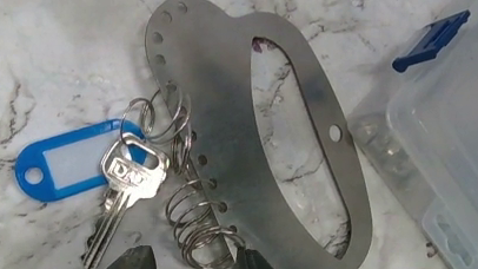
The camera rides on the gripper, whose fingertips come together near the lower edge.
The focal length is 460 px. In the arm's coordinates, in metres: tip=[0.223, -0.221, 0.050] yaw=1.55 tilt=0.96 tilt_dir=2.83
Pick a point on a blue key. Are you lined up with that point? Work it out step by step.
Blue key: pixel (114, 202)
Going straight down, the gripper lands at: (160, 251)
Error right in the image ≈ -0.018 m
Error up in the image ≈ 0.020 m
Image right, in the arm's axes = (cos(yaw), sin(yaw)) = (cos(1.55), sin(1.55)) = (0.021, 1.000)
Image up, in the arm's axes = (-sin(yaw), cos(yaw)) = (-1.000, 0.021)
Move = error right · image right + error up · image up = -0.018 · (0.021, 1.000) + 0.020 · (-1.000, 0.021) = (-0.020, -0.018) m
Target = tip + move = (0.223, -0.221) + (-0.020, -0.018) = (0.203, -0.239) m
Length of the move = √((-0.020)² + (-0.018)²) = 0.027 m
Lined up (within 0.02 m)? 0.027 ≥ 0.02, so no
